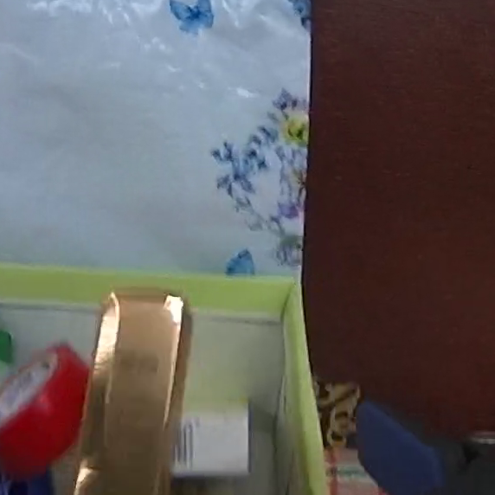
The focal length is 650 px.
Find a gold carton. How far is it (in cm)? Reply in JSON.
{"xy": [129, 427], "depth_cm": 16.8}
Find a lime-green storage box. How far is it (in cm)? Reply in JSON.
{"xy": [249, 353], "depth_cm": 29.4}
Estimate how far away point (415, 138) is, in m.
0.262
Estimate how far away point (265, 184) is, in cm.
27.9
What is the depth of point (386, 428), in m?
0.114
